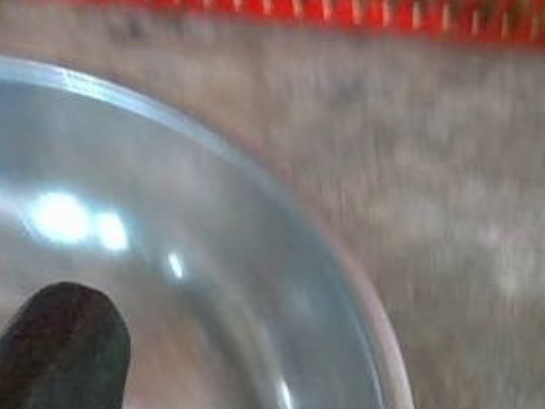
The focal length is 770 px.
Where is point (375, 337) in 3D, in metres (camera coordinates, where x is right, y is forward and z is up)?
(0.018, 0.130, -0.023)

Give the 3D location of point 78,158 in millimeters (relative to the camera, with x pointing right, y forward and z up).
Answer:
(-41, 162, 10)

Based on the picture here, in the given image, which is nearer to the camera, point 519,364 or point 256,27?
point 519,364

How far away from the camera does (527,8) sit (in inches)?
8.62

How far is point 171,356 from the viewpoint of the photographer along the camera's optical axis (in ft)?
0.476

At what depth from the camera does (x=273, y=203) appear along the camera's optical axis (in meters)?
0.150

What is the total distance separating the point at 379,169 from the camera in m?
0.198

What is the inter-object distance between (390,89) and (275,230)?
9.0cm

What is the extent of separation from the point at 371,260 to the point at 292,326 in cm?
3.5

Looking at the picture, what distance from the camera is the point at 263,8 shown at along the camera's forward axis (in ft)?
0.745

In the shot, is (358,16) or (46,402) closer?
(46,402)

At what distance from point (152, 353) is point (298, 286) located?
31 millimetres

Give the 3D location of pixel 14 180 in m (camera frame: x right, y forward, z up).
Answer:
(-0.055, 0.163, 0.005)

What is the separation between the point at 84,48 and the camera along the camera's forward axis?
0.220m

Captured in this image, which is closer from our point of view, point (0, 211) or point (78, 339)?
point (78, 339)

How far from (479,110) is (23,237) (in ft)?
0.432

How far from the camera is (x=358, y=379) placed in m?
0.130

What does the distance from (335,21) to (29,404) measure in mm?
183

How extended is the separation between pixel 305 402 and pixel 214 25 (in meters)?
0.135

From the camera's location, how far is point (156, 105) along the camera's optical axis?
15.9cm

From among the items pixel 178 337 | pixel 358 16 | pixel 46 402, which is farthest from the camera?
pixel 358 16

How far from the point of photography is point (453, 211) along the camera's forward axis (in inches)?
7.49

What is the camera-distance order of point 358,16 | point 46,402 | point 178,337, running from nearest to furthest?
point 46,402 → point 178,337 → point 358,16
